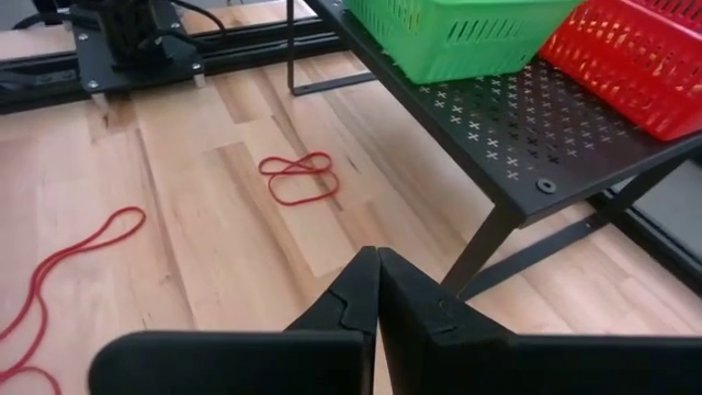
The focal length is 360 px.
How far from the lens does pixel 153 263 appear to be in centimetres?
27.9

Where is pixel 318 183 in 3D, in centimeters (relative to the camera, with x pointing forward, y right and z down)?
(34.9, -2.9, -1.6)

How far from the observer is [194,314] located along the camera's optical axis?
25.8cm

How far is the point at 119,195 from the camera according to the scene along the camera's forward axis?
0.317 m

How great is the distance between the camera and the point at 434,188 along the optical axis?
361 mm

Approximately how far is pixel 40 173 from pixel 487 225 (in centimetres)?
38.3

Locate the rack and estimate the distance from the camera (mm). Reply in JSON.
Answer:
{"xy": [527, 138], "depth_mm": 205}

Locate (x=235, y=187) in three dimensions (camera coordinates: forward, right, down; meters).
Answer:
(0.335, -0.106, -0.012)

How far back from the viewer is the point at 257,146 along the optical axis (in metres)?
0.374

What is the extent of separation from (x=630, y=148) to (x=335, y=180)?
9.12 inches

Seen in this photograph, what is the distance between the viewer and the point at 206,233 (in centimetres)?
30.1

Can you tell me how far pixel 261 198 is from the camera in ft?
1.086

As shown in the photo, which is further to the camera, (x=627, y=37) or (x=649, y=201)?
(x=649, y=201)

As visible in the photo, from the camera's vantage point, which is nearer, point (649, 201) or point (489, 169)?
point (489, 169)

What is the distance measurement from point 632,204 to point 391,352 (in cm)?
34.8

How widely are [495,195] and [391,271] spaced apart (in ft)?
0.391

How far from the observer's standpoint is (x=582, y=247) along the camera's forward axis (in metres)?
0.332

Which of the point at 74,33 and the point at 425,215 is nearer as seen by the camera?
the point at 425,215
